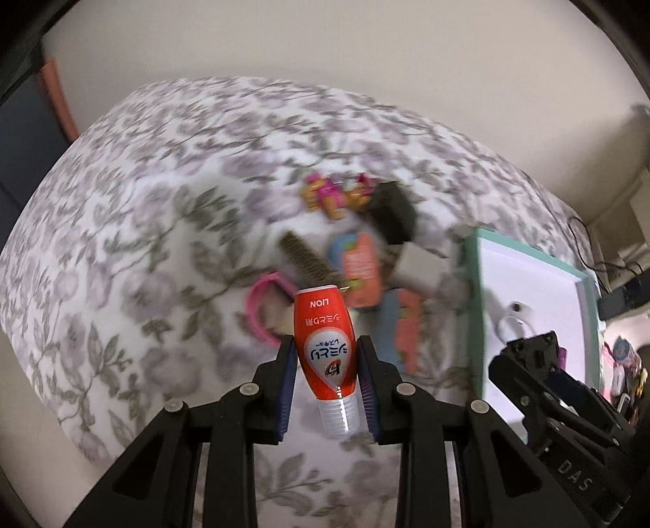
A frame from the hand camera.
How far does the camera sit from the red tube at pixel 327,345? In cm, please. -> 10.6 centimetres
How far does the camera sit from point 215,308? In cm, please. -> 20.2 centimetres
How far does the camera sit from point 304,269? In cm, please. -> 20.5 centimetres
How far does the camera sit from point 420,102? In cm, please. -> 35.9 centimetres
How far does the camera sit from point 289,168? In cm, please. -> 27.2 centimetres
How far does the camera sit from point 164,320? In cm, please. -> 19.2 centimetres
